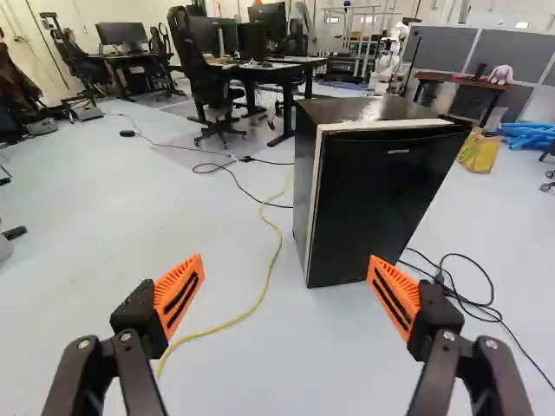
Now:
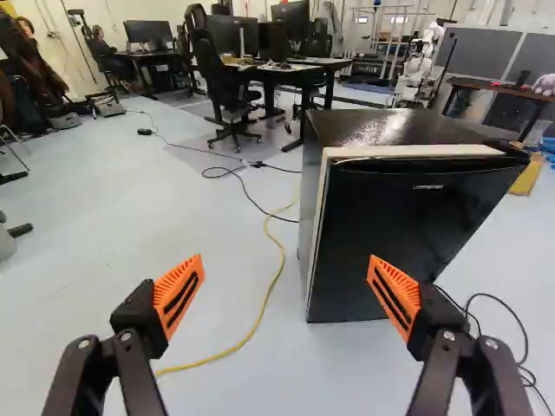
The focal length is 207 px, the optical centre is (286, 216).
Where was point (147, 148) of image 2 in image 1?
[133, 149]
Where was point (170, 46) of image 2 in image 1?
[145, 47]
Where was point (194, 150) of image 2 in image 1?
[181, 148]
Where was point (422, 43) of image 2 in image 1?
[390, 41]
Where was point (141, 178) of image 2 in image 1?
[132, 178]
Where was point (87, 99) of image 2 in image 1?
[62, 103]
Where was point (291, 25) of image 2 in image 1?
[270, 26]
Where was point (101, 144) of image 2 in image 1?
[83, 147]
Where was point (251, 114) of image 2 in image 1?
[234, 113]
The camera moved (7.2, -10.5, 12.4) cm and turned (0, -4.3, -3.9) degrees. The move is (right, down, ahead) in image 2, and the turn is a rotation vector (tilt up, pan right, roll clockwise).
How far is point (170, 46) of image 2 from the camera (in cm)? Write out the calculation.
Match in image 1: (145, 47)
Lens distortion: small
With the camera's turn undone = (145, 47) rotated by (0, 4.3, 3.9) degrees = (178, 46)
Parallax in x = 178 - 170 = 8 px, too small to triangulate
Depth by eye ≈ 411.1 cm
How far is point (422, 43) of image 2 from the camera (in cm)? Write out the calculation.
Match in image 1: (390, 41)
Lens distortion: small
With the camera's turn undone = (390, 41) rotated by (0, 4.3, 3.9) degrees = (423, 42)
Parallax in x = 423 - 422 = 1 px, too small to triangulate
Depth by eye ≈ 211.2 cm
